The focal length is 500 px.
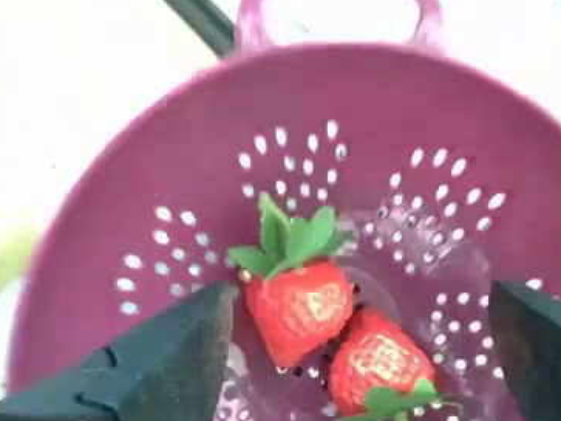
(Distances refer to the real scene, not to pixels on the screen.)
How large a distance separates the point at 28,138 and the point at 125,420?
319mm

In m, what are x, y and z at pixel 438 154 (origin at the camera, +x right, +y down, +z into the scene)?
(0.051, -0.018, 0.159)

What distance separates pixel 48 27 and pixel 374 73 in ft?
0.966

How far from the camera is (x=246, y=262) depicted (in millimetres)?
164

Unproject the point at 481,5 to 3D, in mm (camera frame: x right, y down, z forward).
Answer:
(155, -158, 380)

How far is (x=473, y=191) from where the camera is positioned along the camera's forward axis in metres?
0.162

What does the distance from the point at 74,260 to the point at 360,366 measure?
0.291 ft

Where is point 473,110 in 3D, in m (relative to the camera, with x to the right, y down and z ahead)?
(0.057, -0.029, 0.145)

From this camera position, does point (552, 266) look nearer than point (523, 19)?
Yes

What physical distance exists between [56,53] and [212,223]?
254 mm

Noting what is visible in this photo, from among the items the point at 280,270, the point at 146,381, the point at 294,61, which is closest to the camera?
the point at 146,381

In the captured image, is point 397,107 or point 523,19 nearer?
point 397,107

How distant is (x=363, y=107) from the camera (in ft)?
0.495

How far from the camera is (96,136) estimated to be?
34.0 cm

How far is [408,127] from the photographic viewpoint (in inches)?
6.11

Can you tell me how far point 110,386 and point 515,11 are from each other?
415mm

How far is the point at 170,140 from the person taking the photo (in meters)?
0.137

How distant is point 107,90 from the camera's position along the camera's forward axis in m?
0.348

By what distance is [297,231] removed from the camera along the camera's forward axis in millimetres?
161

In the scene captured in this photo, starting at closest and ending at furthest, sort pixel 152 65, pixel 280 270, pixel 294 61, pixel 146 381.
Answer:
1. pixel 146 381
2. pixel 294 61
3. pixel 280 270
4. pixel 152 65

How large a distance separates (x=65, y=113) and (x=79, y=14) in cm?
7.3

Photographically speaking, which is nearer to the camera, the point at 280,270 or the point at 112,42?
the point at 280,270

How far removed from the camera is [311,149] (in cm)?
16.0
